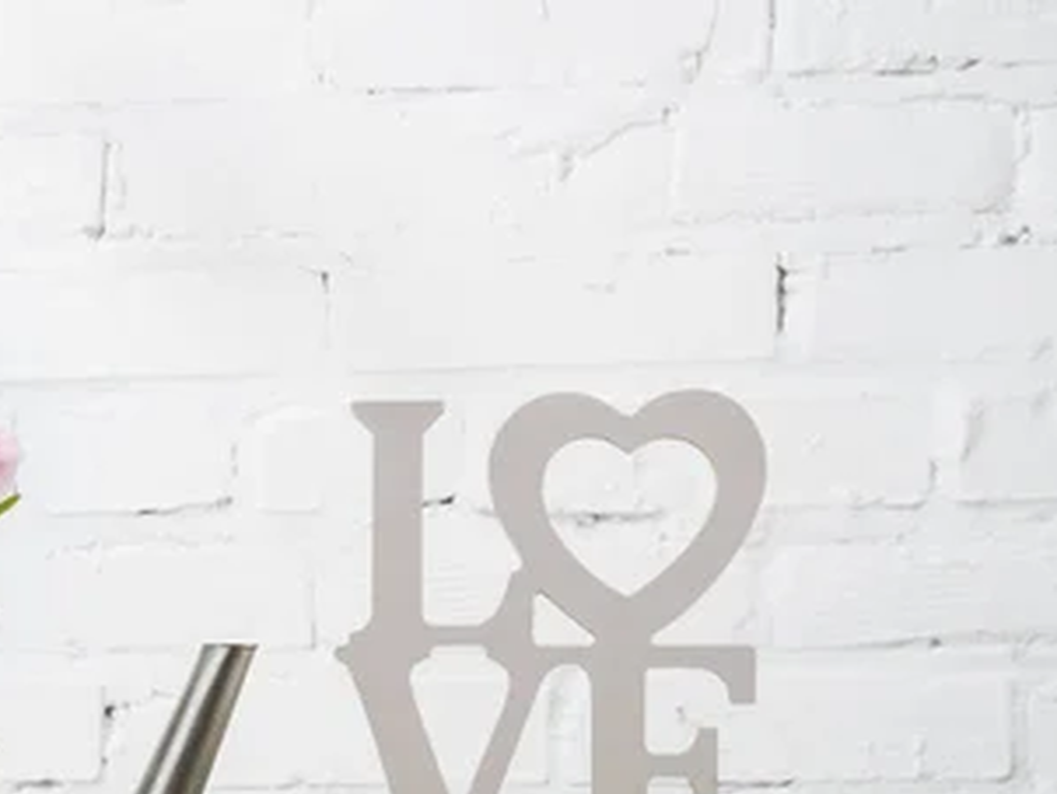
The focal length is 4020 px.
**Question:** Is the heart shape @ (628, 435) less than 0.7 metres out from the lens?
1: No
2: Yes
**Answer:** 1

